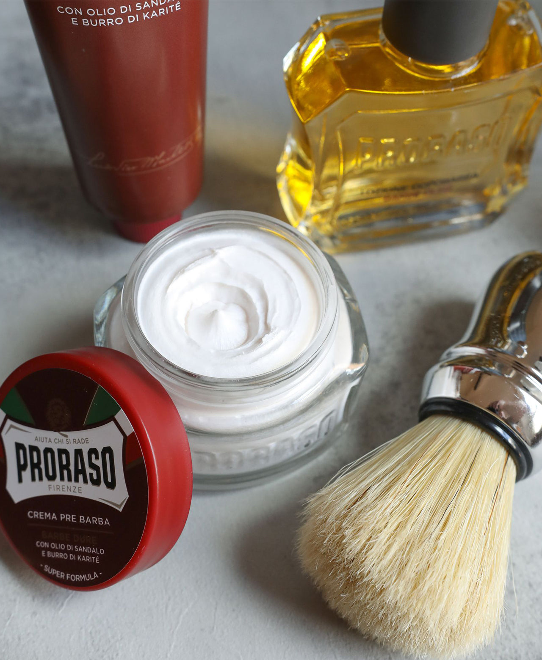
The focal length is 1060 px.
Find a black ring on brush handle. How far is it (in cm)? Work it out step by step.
Position in the image: (485, 424)
Opposite edges: (427, 399), (531, 458)
Apparent size = √((531 - 427)² + (458 - 399)²) = 120 px
Real size ≈ 3.2 cm
Distance = focal length × real size / apparent size = 1060 × 3.2 / 120 = 28.3 cm
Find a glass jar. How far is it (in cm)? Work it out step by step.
Position in the image: (263, 399)
Opposite edges: (138, 257), (328, 441)
Apparent size = √((328 - 138)² + (441 - 257)²) = 264 px
Real size ≈ 7.1 cm
Distance = focal length × real size / apparent size = 1060 × 7.1 / 264 = 28.5 cm
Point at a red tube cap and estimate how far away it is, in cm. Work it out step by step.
Position in the image: (143, 228)
Opposite edges: (117, 232), (180, 218)
Apparent size = √((180 - 117)² + (232 - 218)²) = 65 px
Real size ≈ 2.1 cm
Distance = focal length × real size / apparent size = 1060 × 2.1 / 65 = 34.2 cm
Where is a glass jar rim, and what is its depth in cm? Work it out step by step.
Position in the image: (228, 222)
Opposite edges: (123, 315), (335, 284)
Apparent size = √((335 - 123)² + (315 - 284)²) = 214 px
Real size ≈ 5.6 cm
Distance = focal length × real size / apparent size = 1060 × 5.6 / 214 = 27.7 cm
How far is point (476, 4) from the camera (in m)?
0.288
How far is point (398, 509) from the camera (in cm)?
26.7
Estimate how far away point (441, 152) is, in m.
0.337
